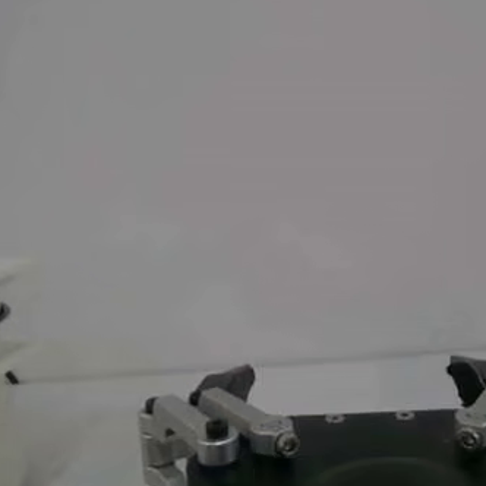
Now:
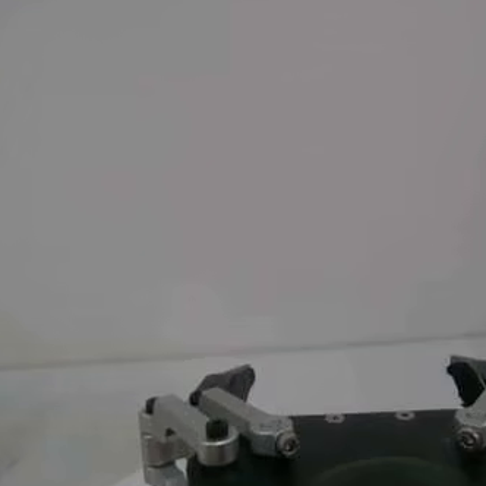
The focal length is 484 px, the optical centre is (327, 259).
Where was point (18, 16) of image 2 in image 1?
[57, 45]
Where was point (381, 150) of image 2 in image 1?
[406, 165]
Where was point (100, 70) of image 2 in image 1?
[133, 94]
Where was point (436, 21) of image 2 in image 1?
[459, 39]
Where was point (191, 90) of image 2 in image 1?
[220, 111]
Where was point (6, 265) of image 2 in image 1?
[43, 282]
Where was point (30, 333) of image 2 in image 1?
[65, 347]
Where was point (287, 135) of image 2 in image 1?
[314, 153]
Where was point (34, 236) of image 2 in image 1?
[70, 254]
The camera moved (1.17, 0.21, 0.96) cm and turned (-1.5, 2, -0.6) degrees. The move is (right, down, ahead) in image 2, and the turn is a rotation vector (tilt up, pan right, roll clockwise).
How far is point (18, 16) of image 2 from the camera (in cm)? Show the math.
Match in image 1: (57, 45)
Lens distortion: too large to triangulate
Estimated depth ≈ 54.1 cm
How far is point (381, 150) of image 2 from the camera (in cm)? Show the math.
Match in image 1: (406, 165)
Lens distortion: small
Corrected for the turn = (406, 165) rotated by (1.5, -2, 0.6) degrees = (390, 153)
Shift in x = 390 − 381 = 9 px, too small to triangulate
Estimated depth ≈ 58.1 cm
